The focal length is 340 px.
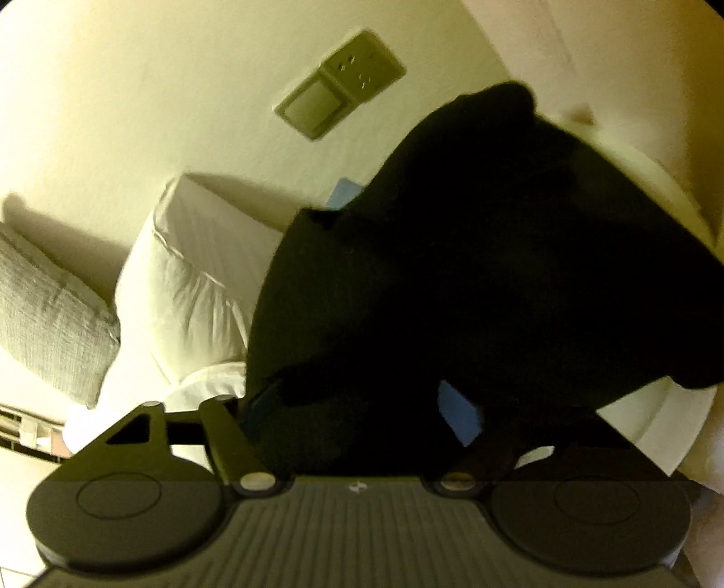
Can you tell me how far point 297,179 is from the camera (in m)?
0.505

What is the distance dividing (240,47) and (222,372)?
0.443m

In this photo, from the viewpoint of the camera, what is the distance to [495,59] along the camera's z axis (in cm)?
37.1

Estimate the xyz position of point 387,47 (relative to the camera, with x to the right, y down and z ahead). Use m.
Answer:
(0.036, -0.348, 0.349)

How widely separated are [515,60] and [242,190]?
0.433m

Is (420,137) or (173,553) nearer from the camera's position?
(173,553)

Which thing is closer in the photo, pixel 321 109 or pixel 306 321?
pixel 306 321

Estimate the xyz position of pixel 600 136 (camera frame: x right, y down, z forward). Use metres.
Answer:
(0.257, -0.184, 0.256)

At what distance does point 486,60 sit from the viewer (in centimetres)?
37.2

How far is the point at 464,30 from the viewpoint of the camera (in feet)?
1.084

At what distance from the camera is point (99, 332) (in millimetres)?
453

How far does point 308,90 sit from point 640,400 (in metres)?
0.509

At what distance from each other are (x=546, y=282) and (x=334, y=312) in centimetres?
11.9

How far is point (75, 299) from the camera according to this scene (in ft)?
1.420

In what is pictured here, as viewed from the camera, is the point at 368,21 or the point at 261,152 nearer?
the point at 368,21

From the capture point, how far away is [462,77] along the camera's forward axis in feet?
1.303

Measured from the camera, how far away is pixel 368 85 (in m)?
0.393

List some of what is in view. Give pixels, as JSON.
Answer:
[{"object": "grey cushion", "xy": [40, 316]}, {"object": "black garment", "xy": [452, 271]}]
